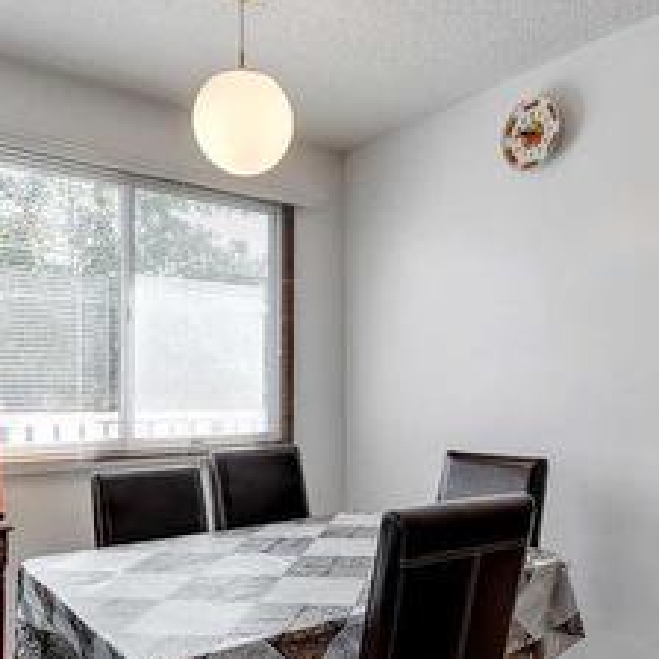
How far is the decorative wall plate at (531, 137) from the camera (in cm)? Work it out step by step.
Endpoints: (532, 95), (532, 170)
Actual size ≈ 28.6 cm
Size in pixels = 170 - 95 = 75 px
Focal length ≈ 680 px
Distance = focal length × actual size / size in pixels = 680 × 28.6 / 75 = 259.3 cm
